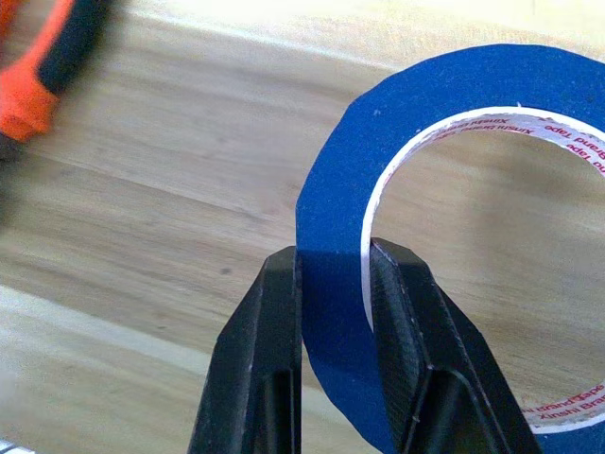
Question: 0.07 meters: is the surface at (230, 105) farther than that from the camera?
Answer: Yes.

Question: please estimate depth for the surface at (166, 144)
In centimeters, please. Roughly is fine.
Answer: 16 centimeters.

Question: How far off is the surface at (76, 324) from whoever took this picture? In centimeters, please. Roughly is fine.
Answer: 16 centimeters.

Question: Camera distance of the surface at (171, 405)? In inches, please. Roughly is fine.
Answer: 6 inches.

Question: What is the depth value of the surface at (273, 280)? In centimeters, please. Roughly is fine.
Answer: 8 centimeters.

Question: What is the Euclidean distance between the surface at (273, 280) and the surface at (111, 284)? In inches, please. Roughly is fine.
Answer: 4 inches.

